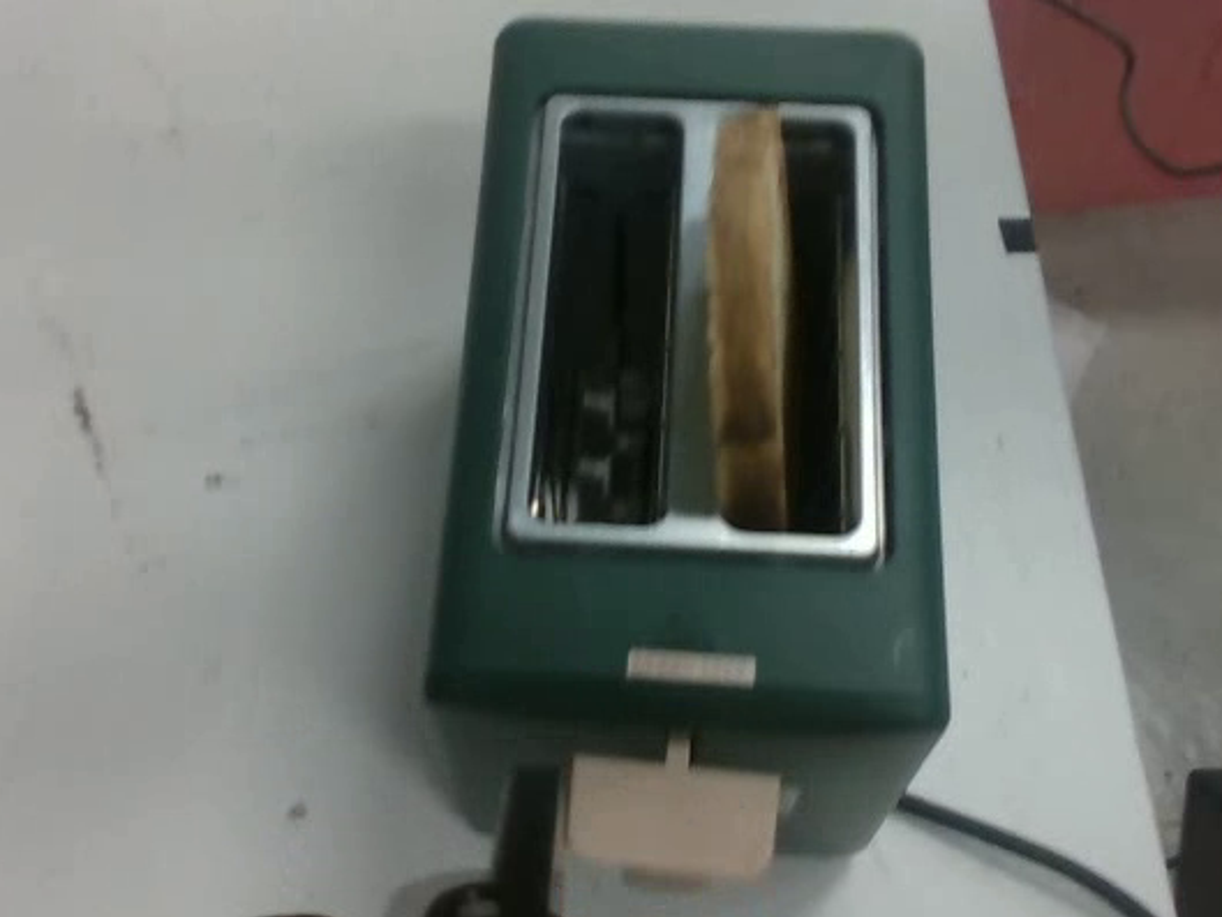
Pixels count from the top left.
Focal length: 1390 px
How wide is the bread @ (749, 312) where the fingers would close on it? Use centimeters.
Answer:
2cm.
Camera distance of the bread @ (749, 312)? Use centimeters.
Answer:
31cm.
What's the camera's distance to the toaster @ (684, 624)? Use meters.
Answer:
0.33m.
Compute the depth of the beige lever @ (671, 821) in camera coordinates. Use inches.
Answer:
13in.
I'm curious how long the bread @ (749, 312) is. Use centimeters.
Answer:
10cm.
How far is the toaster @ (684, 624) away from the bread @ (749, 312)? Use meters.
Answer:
0.08m.
